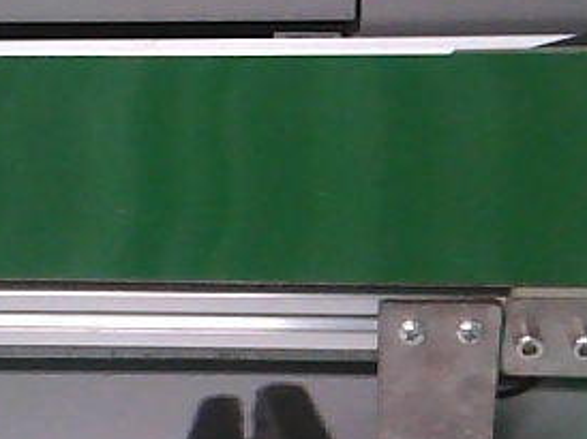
When pixel x=219, y=20 and pixel x=63, y=120 are compared by camera distance, the farther is pixel x=219, y=20.
In this photo, of pixel x=474, y=232 and pixel x=7, y=369, the one closer to the camera is pixel x=474, y=232.
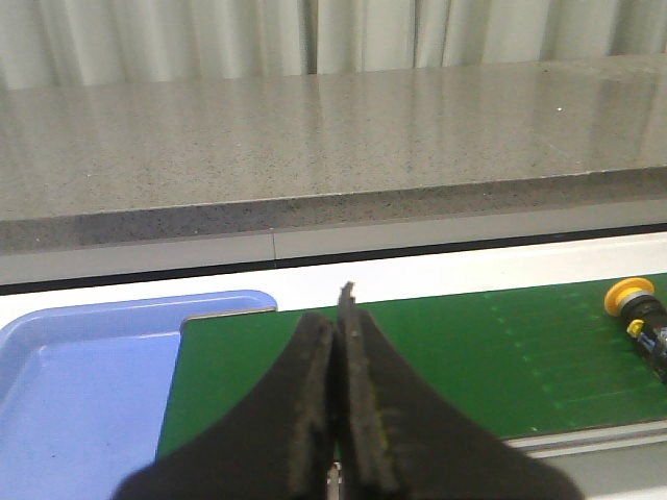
When pixel x=622, y=129 and pixel x=628, y=267 are compared by camera distance, the farther is pixel x=622, y=129.
In this photo, of pixel x=456, y=271 and pixel x=156, y=61, the one closer to the camera is pixel x=456, y=271.
